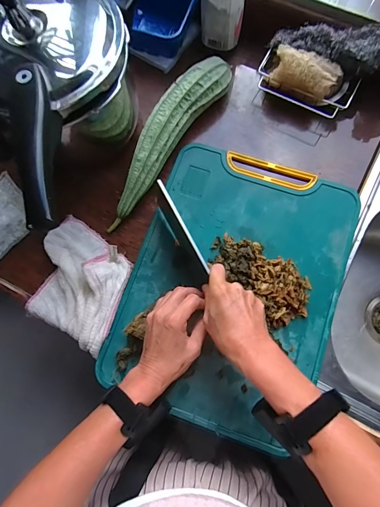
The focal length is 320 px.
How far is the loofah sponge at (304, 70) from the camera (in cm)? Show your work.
Edge pixels: (276, 56), (342, 81)
Real span ≈ 11.0 cm
Apparent span = sqrt((342 - 276)^2 + (81 - 56)^2) = 71 px
Distance from the camera = focal length * real span / apparent span = 320 * 11.0 / 71 = 49.6 cm
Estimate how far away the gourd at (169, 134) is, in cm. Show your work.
Edge pixels: (231, 74), (107, 231)
Real span ≈ 31.3 cm
Apparent span = sqrt((231 - 107)^2 + (231 - 74)^2) = 200 px
Distance from the camera = focal length * real span / apparent span = 320 * 31.3 / 200 = 50.1 cm
